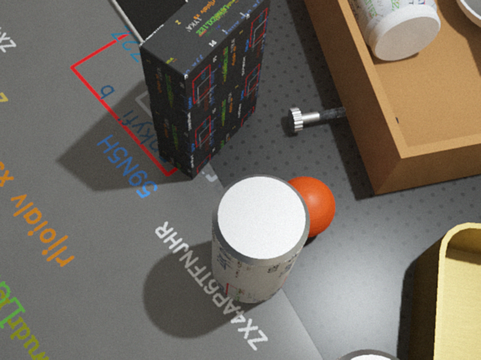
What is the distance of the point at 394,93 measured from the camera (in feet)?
1.78

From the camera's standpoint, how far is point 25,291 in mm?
445

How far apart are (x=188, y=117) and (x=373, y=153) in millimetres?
185

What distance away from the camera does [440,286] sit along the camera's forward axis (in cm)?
40.5

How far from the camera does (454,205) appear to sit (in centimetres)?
49.7

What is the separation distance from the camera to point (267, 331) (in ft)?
1.45

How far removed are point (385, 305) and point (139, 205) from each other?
234 mm

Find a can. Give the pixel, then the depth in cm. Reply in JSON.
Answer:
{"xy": [257, 236], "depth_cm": 34.6}

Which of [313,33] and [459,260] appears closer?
[459,260]

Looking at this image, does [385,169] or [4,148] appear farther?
[4,148]

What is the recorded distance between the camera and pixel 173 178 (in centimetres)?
49.5

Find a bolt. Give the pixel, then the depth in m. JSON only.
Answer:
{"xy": [311, 117], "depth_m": 0.511}

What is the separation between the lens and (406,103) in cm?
54.0

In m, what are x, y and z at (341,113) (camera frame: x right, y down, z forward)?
(0.098, -0.065, 0.516)

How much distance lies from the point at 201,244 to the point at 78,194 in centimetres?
12.2

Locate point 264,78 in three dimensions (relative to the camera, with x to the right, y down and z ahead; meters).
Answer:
(0.024, -0.105, 0.548)

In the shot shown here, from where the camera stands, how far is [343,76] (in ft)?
1.71

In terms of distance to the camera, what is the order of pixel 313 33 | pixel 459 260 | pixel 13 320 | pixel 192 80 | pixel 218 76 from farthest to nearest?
pixel 313 33
pixel 459 260
pixel 13 320
pixel 218 76
pixel 192 80

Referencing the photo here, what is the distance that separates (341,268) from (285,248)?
0.460ft
